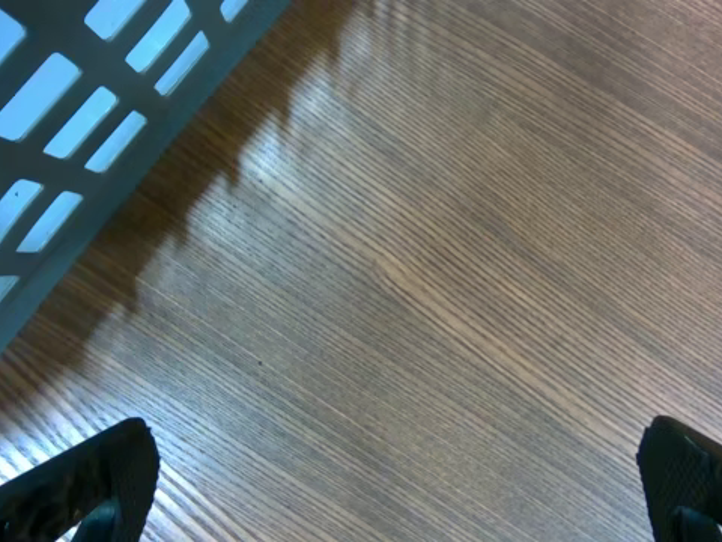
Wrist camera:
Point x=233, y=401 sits 22.5 centimetres from the camera.
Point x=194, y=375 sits 22.7 centimetres from the camera.
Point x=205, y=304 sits 22.9 centimetres from the camera.
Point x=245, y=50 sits 23.1 centimetres from the camera.
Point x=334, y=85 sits 23.3 centimetres from the camera.
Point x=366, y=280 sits 22.4 centimetres from the camera.
